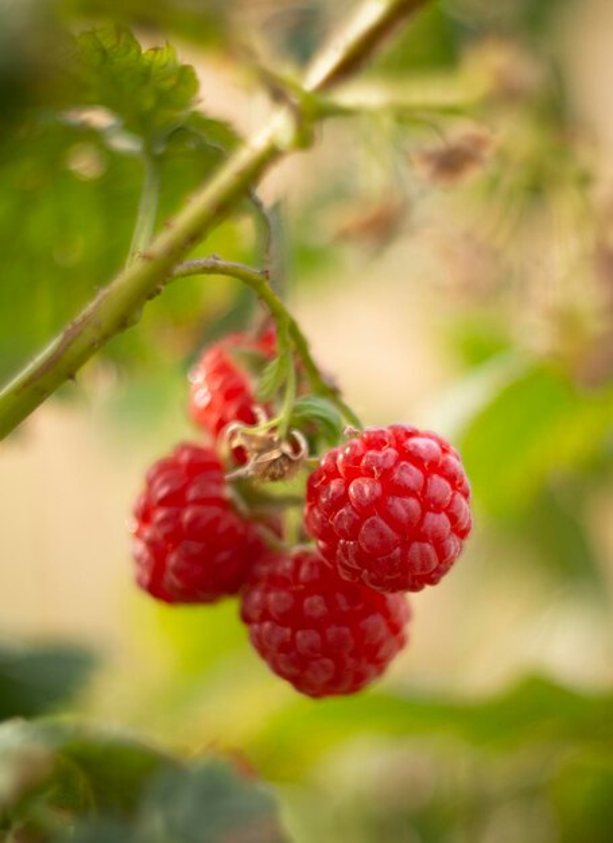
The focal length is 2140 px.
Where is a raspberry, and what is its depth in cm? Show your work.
Position in the image: (390, 508)
Edges: (306, 498), (470, 517)
Size in pixels = sqrt((470 - 306)^2 + (517 - 498)^2) = 165 px
Physical size: about 1.8 cm
Depth = focal length * physical size / size in pixels = 2140 * 1.8 / 165 = 23.3 cm
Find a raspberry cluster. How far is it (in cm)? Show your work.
Position in the image: (345, 515)
Edges: (165, 458), (418, 590)
Size in pixels = sqrt((418 - 165)^2 + (590 - 458)^2) = 285 px
Physical size: about 3.4 cm
Depth = focal length * physical size / size in pixels = 2140 * 3.4 / 285 = 25.5 cm
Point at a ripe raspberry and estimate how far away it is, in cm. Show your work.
Position in the image: (321, 624)
Edges: (247, 586), (391, 660)
Size in pixels = sqrt((391 - 247)^2 + (660 - 586)^2) = 162 px
Physical size: about 2.0 cm
Depth = focal length * physical size / size in pixels = 2140 * 2.0 / 162 = 26.4 cm
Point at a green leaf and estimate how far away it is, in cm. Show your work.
Position in the image: (135, 82)
Edges: (77, 42), (186, 119)
Size in pixels = sqrt((186 - 77)^2 + (119 - 42)^2) = 133 px
Physical size: about 1.6 cm
Depth = focal length * physical size / size in pixels = 2140 * 1.6 / 133 = 25.7 cm
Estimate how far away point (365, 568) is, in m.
0.237
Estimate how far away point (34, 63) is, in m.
0.221
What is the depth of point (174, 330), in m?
0.334
